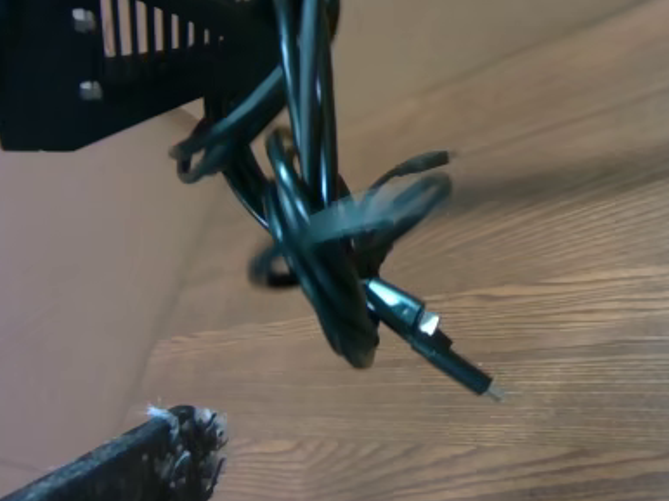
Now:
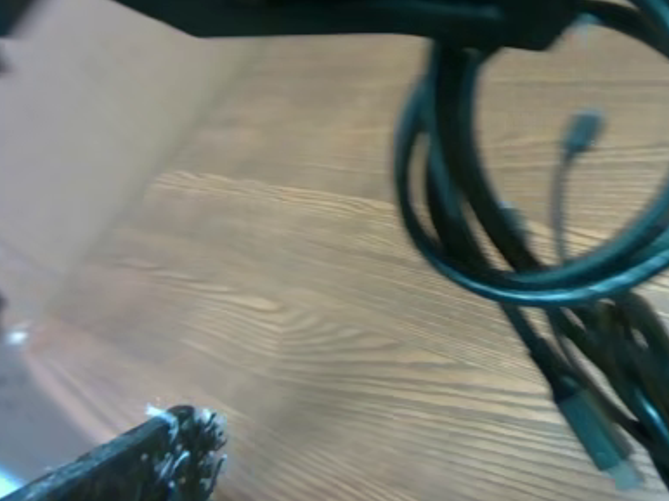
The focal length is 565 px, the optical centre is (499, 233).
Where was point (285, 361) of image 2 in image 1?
[314, 497]
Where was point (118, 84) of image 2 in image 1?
[94, 273]
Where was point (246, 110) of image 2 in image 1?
[221, 258]
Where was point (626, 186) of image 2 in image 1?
[585, 223]
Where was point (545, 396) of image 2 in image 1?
[568, 455]
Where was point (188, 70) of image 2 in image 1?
[157, 238]
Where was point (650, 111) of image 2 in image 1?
[587, 145]
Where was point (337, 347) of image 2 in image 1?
[359, 468]
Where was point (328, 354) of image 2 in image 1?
[353, 477]
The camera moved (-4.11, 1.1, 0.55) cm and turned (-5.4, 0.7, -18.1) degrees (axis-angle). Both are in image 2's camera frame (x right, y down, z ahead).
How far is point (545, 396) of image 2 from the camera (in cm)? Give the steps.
Same point in image 1: (568, 455)
Lens distortion: small
Without the rotation = (568, 455) rotated by (5.4, -0.7, 18.1) degrees = (497, 405)
Disparity in x = 497 - 545 = -48 px
Pixels from centre = 497 - 499 = -2 px
Depth = (focal length * move right - pixels from centre * move ahead) / disparity = (565 * (-4.11) - (-2) * 0.55) / (-48) = (-2322.15 - (-1.1)) / (-48) = -2321.05 / (-48) = 48.4 cm
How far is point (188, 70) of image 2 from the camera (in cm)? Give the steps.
Same point in image 1: (157, 238)
Lens distortion: small
Without the rotation = (157, 238) rotated by (5.4, -0.7, 18.1) degrees = (167, 75)
Disparity in x = 167 - 188 = -21 px
Pixels from centre = 167 - 499 = -332 px
Depth = (focal length * move right - pixels from centre * move ahead) / disparity = (565 * (-4.11) - (-332) * 0.55) / (-21) = (-2322.15 - (-182.6)) / (-21) = -2139.55 / (-21) = 101.9 cm
